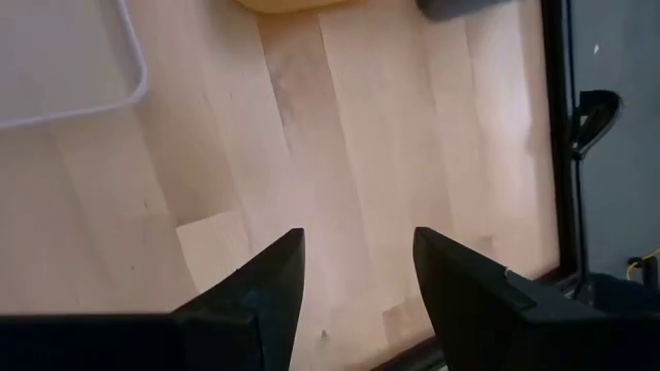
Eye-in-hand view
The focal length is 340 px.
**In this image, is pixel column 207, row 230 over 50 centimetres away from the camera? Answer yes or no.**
No

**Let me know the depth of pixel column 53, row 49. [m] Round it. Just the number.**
0.20

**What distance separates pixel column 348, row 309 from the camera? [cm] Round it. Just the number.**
30

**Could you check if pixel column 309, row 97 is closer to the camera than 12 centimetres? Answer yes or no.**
No

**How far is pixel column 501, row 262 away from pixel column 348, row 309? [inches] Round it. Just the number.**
7

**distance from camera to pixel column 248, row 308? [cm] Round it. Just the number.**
6

